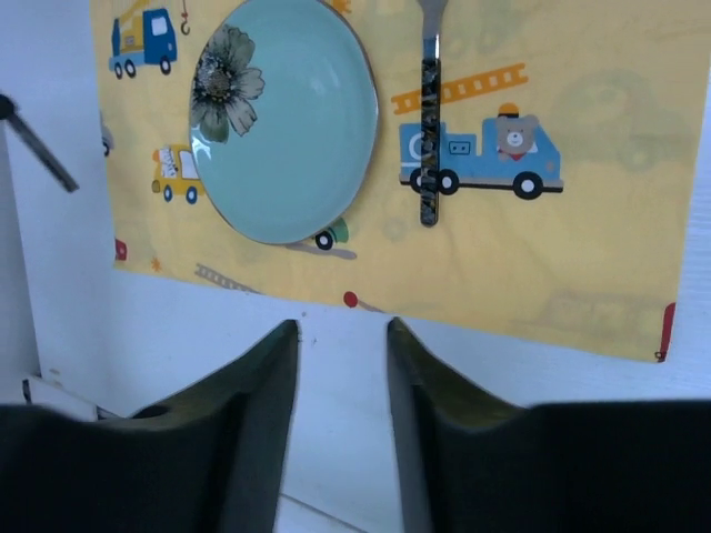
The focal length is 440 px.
Give me the depth of the point at 542,312.
a) 0.753 m
b) 0.474 m
c) 0.299 m
c)
whether the point at 593,254 is farther from the viewer than the point at 131,319
a) No
b) Yes
a)
checking depth order, the point at 146,279 or the point at 670,200 nearer the camera?
a) the point at 670,200
b) the point at 146,279
a)
Along the viewing direction, how far away is the point at 661,325?
a) 0.265 m
b) 0.467 m
a)
Please report the distance between the lens and the point at 333,102.
a) 0.341 m
b) 0.574 m
c) 0.968 m
d) 1.632 m
a)
how far is the point at 542,312 from the point at 661,325 in real life
a) 0.150 m
b) 0.101 m
c) 0.068 m
d) 0.223 m
c)
Roughly how far is the point at 333,102 from the point at 146,279 in the actual scene?
a) 0.322 m
b) 0.072 m
c) 0.034 m
d) 0.152 m
a)
